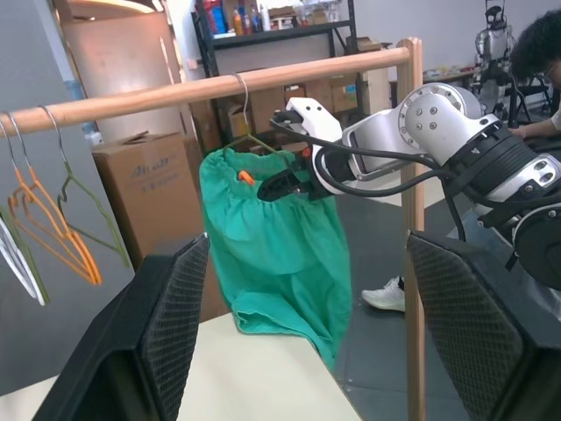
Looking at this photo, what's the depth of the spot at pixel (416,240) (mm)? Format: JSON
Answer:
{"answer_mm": 102}
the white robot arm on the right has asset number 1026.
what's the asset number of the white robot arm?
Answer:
the white robot arm's asset number is 1026.
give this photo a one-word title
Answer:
laundry
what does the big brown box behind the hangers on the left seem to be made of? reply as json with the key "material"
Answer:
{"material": "cardboard"}
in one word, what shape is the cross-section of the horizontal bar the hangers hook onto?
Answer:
round
